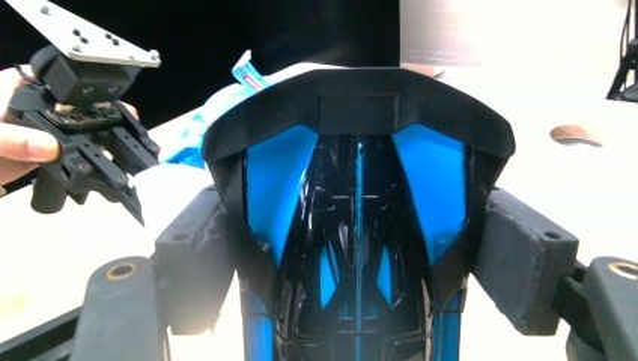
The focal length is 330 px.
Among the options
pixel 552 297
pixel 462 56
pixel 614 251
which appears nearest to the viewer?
pixel 552 297

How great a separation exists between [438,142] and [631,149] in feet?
1.060

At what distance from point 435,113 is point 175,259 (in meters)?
0.059

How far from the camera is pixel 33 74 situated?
0.727 feet

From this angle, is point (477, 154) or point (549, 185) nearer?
point (477, 154)

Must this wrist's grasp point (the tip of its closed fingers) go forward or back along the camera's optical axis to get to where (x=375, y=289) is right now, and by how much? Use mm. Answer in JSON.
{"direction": "back", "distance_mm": 35}

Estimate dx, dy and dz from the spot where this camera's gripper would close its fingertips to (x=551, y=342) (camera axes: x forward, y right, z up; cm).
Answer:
(6.2, 11.7, -8.1)

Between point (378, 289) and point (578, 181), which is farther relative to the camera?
point (578, 181)

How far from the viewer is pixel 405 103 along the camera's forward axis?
0.066 metres

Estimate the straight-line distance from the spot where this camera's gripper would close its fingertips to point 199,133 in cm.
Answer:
31.6

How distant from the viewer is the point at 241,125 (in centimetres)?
6.8

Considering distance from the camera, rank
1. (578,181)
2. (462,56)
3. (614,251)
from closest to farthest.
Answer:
(614,251), (578,181), (462,56)

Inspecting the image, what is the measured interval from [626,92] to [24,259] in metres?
1.149

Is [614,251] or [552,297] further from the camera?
[614,251]

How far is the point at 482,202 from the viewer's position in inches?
3.02

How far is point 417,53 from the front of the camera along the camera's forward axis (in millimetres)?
1453

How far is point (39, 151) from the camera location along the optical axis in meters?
0.198

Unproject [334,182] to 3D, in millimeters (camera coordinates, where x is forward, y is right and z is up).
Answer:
(74, 4, -1)

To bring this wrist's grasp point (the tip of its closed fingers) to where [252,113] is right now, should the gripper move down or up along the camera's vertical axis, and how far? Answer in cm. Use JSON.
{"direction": "up", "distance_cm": 2.0}

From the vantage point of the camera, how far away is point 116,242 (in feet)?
1.080

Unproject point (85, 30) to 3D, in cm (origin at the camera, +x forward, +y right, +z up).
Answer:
(20.4, -14.7, 9.4)

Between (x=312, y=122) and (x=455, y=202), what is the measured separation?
0.124 ft

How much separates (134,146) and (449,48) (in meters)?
1.453

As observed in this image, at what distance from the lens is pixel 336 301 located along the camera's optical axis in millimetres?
78

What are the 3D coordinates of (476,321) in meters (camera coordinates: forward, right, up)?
(0.191, 0.093, -0.083)

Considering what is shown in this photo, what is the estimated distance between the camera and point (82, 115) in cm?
22.4

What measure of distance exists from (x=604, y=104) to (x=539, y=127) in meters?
0.078
